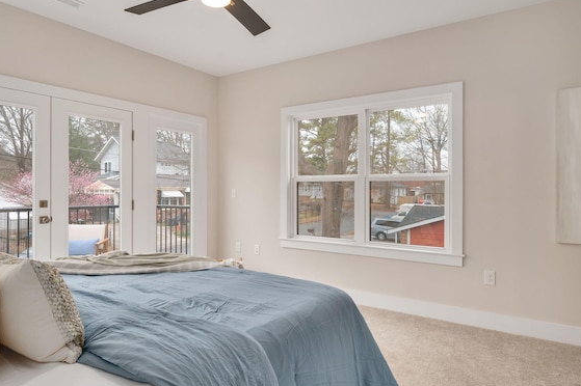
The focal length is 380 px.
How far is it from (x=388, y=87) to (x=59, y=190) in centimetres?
323

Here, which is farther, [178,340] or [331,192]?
[331,192]

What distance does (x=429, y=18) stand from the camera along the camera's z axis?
10.8ft

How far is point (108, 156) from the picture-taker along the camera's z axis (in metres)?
3.76

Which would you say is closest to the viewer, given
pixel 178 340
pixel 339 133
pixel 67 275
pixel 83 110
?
pixel 178 340

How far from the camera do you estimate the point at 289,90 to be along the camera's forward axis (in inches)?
172

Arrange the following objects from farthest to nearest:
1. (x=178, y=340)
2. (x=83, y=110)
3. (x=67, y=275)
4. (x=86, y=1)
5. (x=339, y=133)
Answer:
(x=339, y=133), (x=83, y=110), (x=86, y=1), (x=67, y=275), (x=178, y=340)

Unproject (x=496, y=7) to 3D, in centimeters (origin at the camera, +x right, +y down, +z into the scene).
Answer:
(168, -151, 313)

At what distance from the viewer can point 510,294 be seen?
319 cm

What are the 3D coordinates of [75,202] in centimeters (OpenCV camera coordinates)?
(-202, 9, 347)

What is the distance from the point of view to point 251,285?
198cm

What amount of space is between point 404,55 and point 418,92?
402 mm

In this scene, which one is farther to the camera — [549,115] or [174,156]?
[174,156]

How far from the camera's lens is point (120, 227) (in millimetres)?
3836

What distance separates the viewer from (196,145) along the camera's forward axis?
468 centimetres

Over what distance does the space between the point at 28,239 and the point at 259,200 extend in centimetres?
237

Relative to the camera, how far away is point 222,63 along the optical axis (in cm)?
442

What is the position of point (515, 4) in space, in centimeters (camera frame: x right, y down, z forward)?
(180, -151, 308)

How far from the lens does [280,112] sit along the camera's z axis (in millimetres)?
4434

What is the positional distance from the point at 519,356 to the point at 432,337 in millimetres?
583

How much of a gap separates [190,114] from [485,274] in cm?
357

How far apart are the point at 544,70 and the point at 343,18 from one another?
1657mm

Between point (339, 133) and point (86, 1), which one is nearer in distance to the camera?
point (86, 1)
